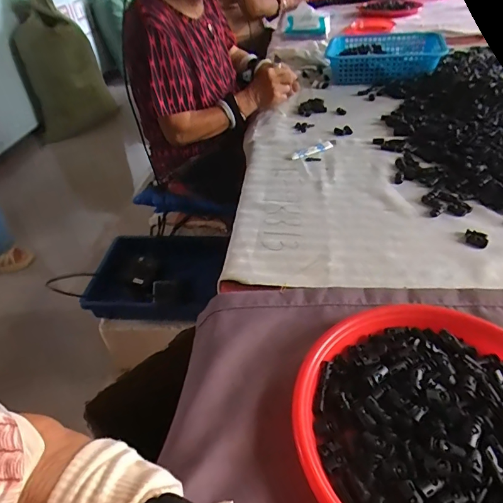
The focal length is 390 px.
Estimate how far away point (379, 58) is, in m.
1.07
